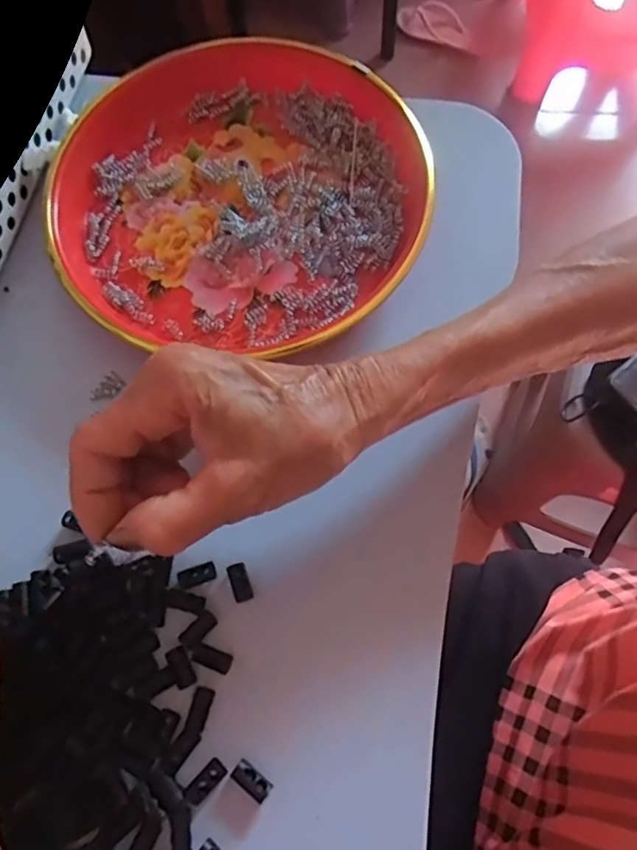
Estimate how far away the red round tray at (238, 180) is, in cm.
35.6
